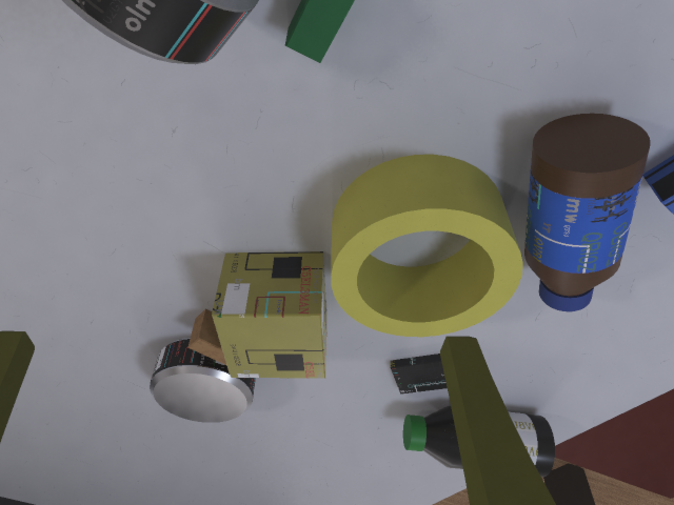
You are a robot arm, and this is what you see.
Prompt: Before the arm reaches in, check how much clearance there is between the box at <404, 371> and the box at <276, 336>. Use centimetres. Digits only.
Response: 7.6

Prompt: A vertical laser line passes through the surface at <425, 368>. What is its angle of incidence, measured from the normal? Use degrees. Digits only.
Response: 2

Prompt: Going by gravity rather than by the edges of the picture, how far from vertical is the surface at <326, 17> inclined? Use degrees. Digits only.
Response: 90

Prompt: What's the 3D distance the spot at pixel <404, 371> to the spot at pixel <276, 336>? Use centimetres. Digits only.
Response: 15.1

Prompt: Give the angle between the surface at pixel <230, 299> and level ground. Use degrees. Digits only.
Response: 90

